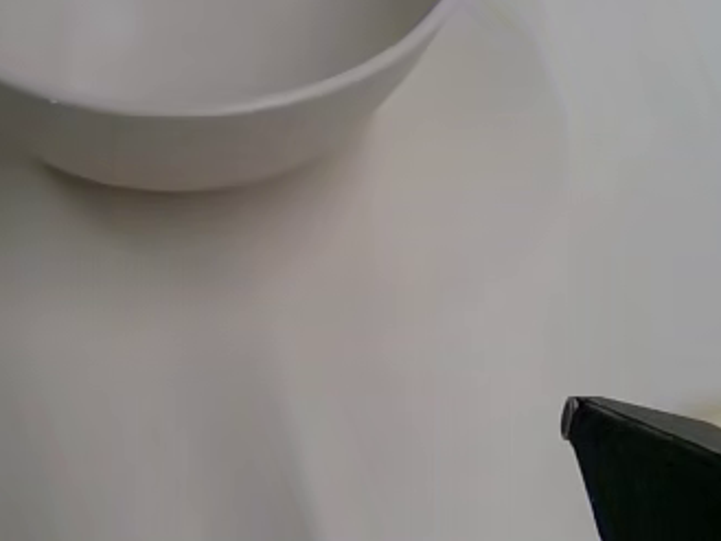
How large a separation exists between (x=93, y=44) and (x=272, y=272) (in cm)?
8.0

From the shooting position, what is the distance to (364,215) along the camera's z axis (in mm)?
242

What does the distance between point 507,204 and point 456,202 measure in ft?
0.048

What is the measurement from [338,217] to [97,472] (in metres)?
0.095

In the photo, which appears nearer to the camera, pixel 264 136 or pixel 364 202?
pixel 264 136

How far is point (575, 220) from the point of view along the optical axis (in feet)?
0.839

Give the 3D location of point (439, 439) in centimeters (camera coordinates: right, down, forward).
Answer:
(1.9, 4.1, 21.2)

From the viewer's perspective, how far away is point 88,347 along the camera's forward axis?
20.3cm

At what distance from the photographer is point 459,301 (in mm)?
234

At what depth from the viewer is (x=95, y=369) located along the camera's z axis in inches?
7.87

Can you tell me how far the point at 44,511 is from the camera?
181 millimetres

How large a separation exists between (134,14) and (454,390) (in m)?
0.137

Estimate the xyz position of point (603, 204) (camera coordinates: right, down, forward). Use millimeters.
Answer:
(68, -18, 260)

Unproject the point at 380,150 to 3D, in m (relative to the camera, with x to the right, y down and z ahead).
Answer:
(0.005, -0.034, 0.254)

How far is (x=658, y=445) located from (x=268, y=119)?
10.5cm

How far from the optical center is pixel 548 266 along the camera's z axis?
24.6 centimetres

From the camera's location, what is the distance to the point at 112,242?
0.219 metres

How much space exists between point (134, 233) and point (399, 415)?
0.269 ft

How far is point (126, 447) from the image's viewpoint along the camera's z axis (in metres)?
0.193
